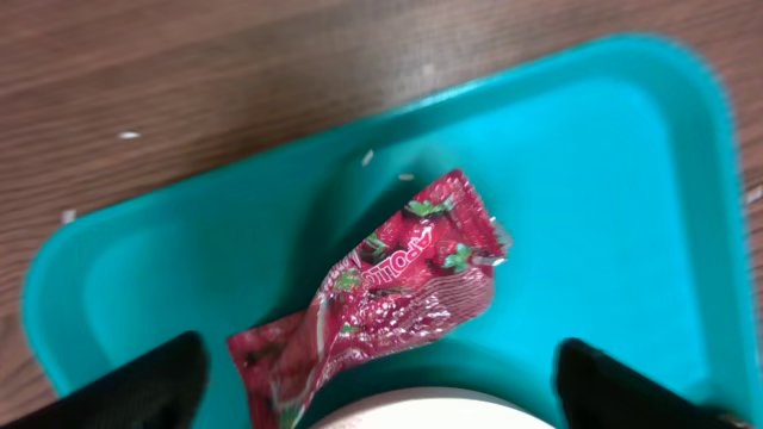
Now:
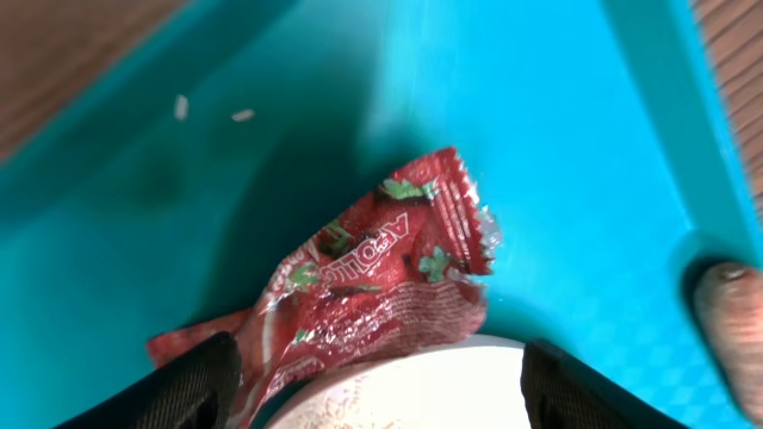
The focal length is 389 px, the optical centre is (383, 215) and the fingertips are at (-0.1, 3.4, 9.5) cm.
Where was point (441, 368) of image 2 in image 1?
[456, 415]
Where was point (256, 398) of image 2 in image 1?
[313, 381]
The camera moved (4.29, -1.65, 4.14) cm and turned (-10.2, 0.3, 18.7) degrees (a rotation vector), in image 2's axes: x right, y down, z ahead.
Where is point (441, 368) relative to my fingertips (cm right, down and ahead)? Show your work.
Match in image 1: (456, 415)
Lens distortion: small
Without the rotation = (456, 415) rotated by (10.2, -0.3, -18.7) degrees = (495, 304)
Shift in y = 304 − 368 = -64 px
Pixels from centre = 304 − 215 = 89 px
Depth = (focal length × move down − pixels from centre × move ahead) / shift = (389 × (-1.65) − 89 × 4.14) / (-64) = (-641.85 − 368.46) / (-64) = -1010.31 / (-64) = 15.8 cm
Right of the camera = (x − centre x) × depth / focal length = (441 − 383) × 15.8 / 389 = 2.4 cm
Down from the camera = (y − centre y) × depth / focal length = (368 − 215) × 15.8 / 389 = 6.2 cm
Offset = (right, down, depth) − fingertips = (2.4, 6.2, 15.8) − (-0.1, 3.4, 9.5) = (2.5, 2.8, 6.3) cm
Would closing now pinch that exact spot? no
